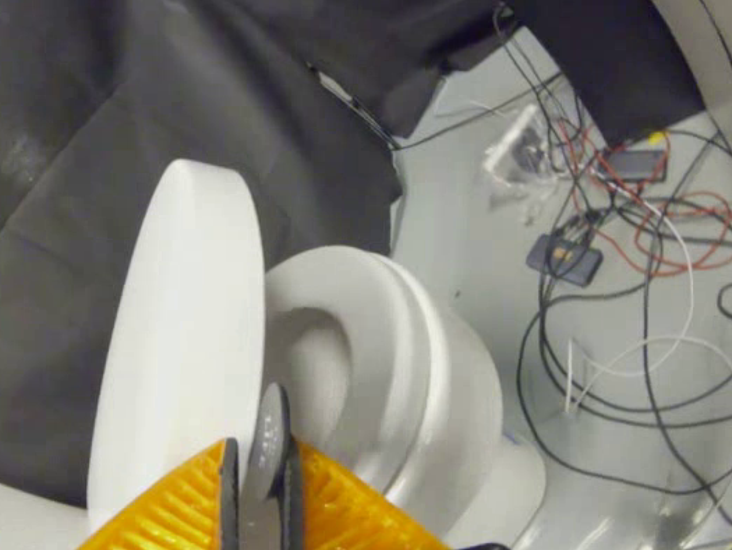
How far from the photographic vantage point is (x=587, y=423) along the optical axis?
0.44 m

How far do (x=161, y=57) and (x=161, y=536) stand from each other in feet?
3.04

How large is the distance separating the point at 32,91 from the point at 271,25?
0.57 metres

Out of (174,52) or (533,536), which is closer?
(533,536)

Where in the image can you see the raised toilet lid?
(177,335)

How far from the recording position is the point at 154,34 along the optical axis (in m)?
0.72

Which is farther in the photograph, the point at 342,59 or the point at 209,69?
the point at 342,59

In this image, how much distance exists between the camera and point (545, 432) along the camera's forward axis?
47.6 centimetres

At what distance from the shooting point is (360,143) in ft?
3.55

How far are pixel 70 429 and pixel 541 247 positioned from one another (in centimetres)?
74.8

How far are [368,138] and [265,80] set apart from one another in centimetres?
32.3

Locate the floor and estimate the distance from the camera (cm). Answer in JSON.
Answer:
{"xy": [470, 210], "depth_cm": 81.5}

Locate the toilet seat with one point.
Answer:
[379,363]

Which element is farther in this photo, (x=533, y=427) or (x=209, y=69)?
(x=209, y=69)

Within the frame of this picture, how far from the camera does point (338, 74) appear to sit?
3.265 ft

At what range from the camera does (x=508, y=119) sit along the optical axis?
0.83 m

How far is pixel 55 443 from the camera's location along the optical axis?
0.51 meters

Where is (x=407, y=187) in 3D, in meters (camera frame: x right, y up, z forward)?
(0.102, 0.227, 1.032)

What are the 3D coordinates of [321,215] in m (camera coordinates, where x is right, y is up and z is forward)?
(-0.091, 0.143, 0.949)

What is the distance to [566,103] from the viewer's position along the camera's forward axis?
700 millimetres
